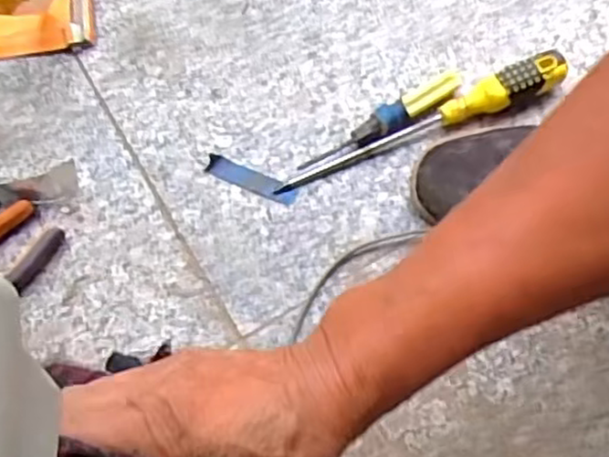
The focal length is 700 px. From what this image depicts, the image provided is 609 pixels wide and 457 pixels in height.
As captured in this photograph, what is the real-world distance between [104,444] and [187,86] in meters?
0.36

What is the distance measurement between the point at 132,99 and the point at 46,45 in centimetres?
8.8

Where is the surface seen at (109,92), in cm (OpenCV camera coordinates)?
(-15.8, -10.9, 56.4)

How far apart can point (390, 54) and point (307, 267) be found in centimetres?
20.1

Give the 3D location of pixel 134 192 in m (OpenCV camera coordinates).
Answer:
(-0.130, -0.028, 0.536)

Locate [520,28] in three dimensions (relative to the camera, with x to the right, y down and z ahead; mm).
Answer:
(184, -169, 595)

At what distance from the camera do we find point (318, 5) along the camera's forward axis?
604mm

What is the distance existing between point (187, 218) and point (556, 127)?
31.4cm

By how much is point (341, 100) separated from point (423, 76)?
7.2 cm

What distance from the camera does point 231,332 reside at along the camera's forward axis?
49.3 centimetres

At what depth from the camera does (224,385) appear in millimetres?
295

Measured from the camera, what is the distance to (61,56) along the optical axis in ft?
1.89

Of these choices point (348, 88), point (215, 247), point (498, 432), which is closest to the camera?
point (498, 432)

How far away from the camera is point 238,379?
0.30 metres

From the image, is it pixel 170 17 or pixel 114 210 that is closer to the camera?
pixel 114 210

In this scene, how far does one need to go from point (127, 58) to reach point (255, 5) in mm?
118

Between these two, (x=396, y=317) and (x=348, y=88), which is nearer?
(x=396, y=317)

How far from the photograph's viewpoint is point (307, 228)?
0.53 metres

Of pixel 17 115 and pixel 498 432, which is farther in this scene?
pixel 17 115

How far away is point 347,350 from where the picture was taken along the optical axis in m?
0.30

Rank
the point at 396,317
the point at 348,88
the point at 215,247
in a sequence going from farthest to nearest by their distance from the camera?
the point at 348,88
the point at 215,247
the point at 396,317

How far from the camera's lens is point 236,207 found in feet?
1.74

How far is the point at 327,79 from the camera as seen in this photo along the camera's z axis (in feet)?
1.90
